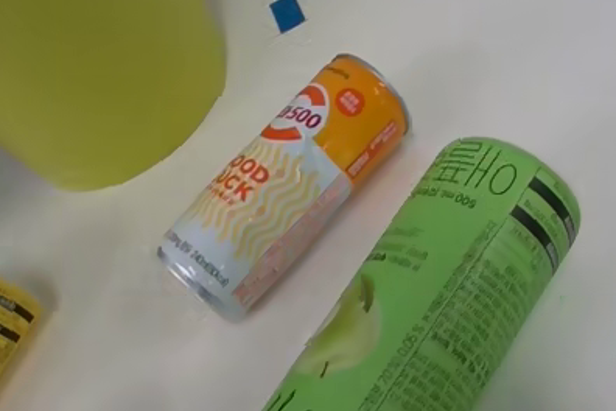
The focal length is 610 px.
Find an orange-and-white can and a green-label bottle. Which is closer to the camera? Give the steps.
Orange-and-white can: at (283, 189), depth ≈ 27.6 cm
Green-label bottle: at (408, 358), depth ≈ 19.9 cm
Comparison: 19.9 < 27.6
Closer: green-label bottle
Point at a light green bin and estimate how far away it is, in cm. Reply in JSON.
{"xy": [72, 16], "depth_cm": 29.8}
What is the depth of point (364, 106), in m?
0.28
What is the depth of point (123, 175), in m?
0.39
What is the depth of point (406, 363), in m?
0.20
